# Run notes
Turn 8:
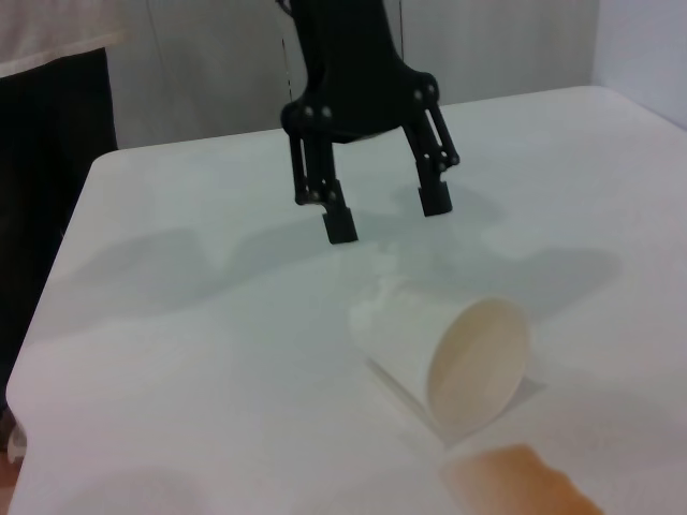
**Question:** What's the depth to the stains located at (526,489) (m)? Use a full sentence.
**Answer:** In this image, the depth of the stains located at (526,489) is roughly 0.316 metres.

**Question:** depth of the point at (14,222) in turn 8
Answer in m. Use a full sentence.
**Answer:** The depth of the point at (14,222) in turn 8 is 1.165 metres.

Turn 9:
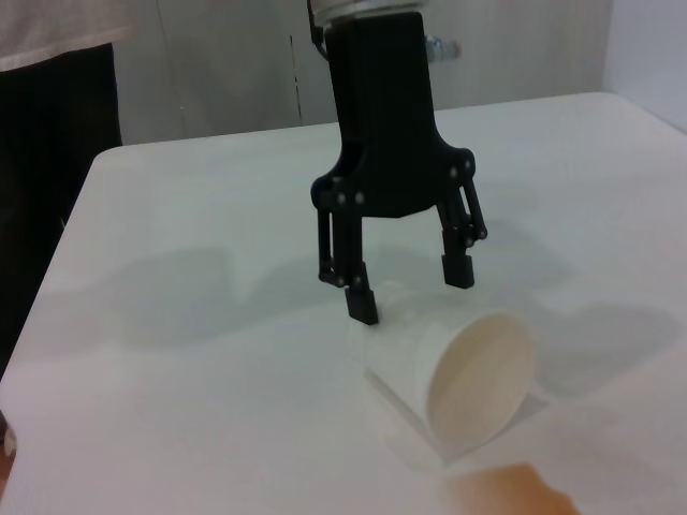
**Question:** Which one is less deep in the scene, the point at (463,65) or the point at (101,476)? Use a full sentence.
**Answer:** The point at (463,65) and the point at (101,476) differ in depth, and the closer of them is the point at (101,476).

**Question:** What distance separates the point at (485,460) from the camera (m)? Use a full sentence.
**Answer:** Along the camera's viewing axis, the point at (485,460) is 0.333 metres out.

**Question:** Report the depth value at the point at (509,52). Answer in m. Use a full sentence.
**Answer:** The distance between the lens and the point at (509,52) is 1.430 metres.

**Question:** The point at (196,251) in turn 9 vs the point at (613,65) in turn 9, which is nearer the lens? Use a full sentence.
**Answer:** Comparing how far the point at (196,251) in turn 9 and the point at (613,65) in turn 9 are from the camera, the nearer is the point at (196,251) in turn 9.

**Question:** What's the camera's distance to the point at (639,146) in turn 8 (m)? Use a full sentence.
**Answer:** Measured from the camera, the point at (639,146) in turn 8 is 0.650 metres away.

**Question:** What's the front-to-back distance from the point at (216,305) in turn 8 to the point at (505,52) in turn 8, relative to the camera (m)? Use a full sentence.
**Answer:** The extra depth of the point at (505,52) in turn 8 over the point at (216,305) in turn 8 is 0.974 metres.

